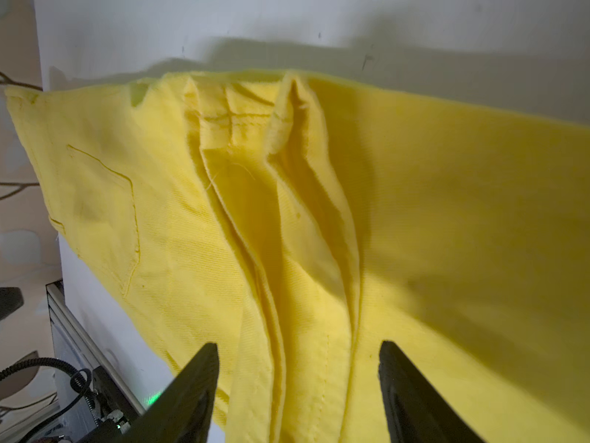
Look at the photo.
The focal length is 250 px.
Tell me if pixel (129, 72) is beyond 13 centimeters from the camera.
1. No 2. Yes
2
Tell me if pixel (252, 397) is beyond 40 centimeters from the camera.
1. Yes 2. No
2
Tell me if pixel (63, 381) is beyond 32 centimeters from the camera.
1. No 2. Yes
2
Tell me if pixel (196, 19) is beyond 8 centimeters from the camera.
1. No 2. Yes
2
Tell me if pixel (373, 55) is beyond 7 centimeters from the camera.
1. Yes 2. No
1
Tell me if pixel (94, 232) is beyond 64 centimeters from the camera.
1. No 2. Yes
1
